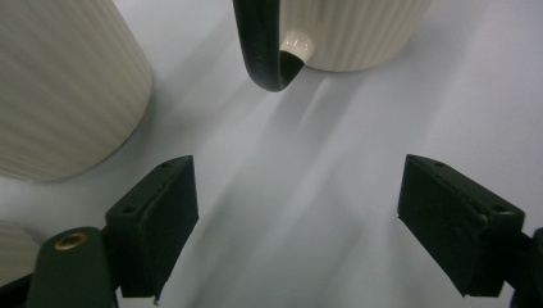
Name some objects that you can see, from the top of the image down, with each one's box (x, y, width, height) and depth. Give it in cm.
- white ribbed mug: [233, 0, 199, 91], 7.9 cm
- white ribbed mug: [0, 0, 151, 180], 9.0 cm

